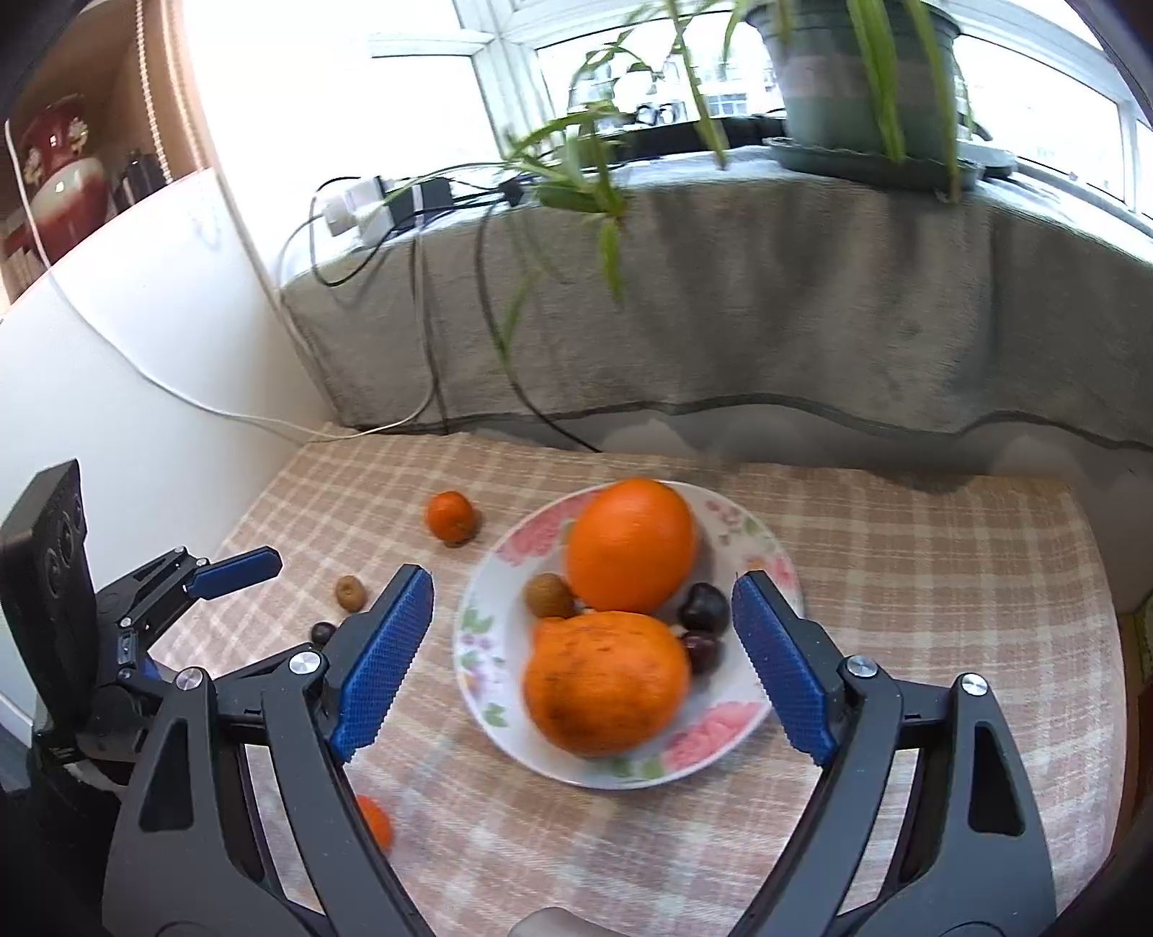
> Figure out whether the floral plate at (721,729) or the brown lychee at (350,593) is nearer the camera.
Should be the floral plate.
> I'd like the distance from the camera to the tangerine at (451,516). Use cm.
Its depth is about 30.4 centimeters.
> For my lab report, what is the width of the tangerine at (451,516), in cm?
It's about 4.4 centimeters across.
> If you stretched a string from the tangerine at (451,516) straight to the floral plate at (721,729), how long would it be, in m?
Around 0.224 meters, point to point.
